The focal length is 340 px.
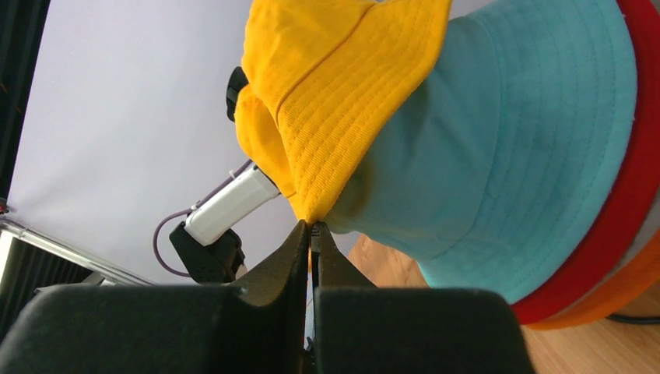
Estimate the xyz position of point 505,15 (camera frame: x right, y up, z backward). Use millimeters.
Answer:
(102, 96, -188)

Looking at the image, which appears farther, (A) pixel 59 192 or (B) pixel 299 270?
(A) pixel 59 192

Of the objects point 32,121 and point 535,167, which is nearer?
point 535,167

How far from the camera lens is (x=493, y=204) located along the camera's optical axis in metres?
0.174

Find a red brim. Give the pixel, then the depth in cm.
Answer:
(623, 218), 14.3 cm

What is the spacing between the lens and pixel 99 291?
0.034 metres

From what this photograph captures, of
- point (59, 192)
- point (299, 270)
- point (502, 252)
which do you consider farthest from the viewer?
point (59, 192)

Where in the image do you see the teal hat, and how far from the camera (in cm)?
(506, 156), 16.7 cm

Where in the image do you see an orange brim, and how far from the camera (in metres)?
(575,312), 0.180 metres

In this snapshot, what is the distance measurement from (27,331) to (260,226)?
3.150ft

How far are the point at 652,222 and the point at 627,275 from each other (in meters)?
0.033

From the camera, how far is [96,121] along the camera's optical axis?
0.884 meters

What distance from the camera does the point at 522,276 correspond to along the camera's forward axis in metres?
0.181

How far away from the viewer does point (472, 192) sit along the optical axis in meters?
0.174

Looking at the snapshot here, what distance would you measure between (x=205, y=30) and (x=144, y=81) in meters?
0.207

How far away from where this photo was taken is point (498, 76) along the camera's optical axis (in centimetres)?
17.2

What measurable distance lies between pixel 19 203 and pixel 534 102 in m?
1.295

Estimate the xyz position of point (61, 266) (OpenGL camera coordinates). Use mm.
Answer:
(-2422, -749, -3027)

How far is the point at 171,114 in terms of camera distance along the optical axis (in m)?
0.871

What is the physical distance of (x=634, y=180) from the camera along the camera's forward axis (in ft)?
0.457
